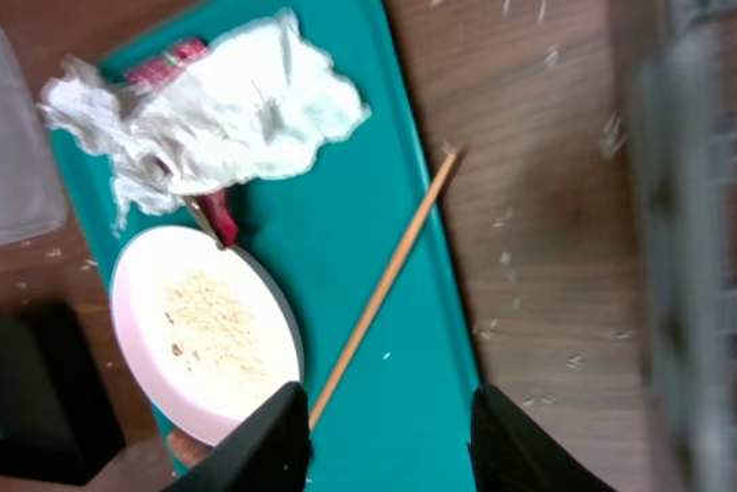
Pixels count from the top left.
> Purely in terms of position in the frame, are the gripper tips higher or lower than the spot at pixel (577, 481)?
higher
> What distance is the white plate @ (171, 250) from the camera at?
12.8 inches
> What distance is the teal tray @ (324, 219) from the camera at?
11.4 inches
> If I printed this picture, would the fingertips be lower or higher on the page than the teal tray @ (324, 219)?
lower
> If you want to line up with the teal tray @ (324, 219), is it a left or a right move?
left
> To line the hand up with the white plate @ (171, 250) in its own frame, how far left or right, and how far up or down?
left 6.4 inches, then down 2.7 inches
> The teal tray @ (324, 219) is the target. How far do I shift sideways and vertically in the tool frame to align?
left 1.7 inches, then down 1.4 inches
